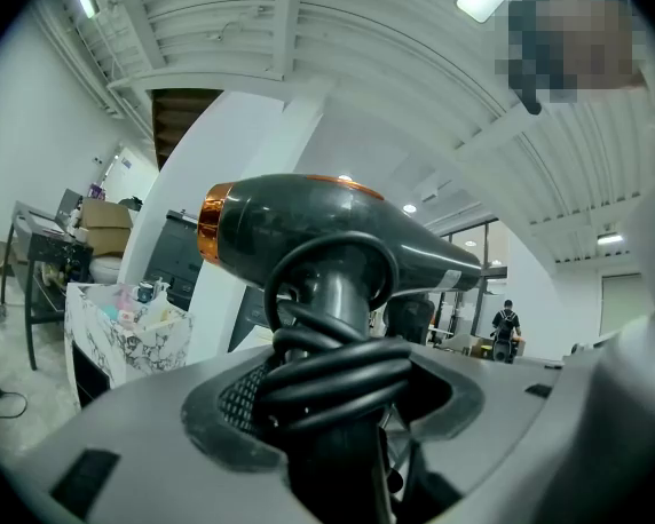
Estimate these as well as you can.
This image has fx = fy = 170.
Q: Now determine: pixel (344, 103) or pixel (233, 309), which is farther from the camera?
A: pixel (344, 103)
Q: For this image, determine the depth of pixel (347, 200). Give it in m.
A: 0.099 meters
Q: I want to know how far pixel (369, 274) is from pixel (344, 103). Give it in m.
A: 1.774 meters
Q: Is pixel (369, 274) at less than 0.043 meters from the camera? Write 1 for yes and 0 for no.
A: 0
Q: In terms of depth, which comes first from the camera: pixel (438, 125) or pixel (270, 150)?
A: pixel (270, 150)
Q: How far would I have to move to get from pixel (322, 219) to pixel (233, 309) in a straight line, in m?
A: 1.042 meters
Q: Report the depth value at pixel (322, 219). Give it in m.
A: 0.096 meters
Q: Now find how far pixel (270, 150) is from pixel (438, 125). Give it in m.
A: 1.585 meters
